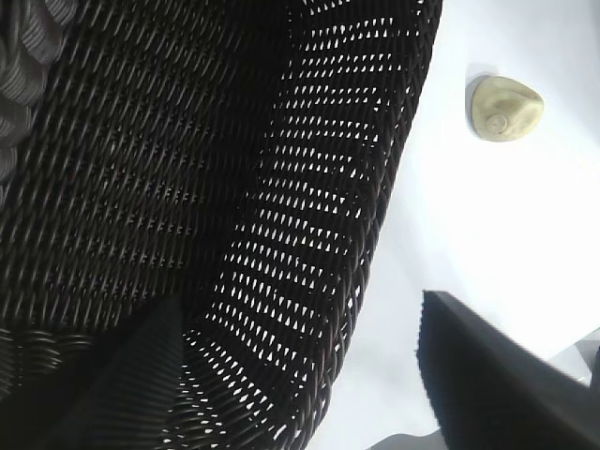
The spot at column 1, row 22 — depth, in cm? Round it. Roughly 22 centimeters.
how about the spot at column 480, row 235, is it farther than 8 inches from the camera Yes.
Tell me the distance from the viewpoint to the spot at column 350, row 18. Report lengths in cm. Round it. Looks like 29 centimeters.
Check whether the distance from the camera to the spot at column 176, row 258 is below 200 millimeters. No.
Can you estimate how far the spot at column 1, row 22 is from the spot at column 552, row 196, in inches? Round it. Around 21 inches, point to point.
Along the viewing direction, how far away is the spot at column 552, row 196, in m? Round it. 0.56 meters, roughly.
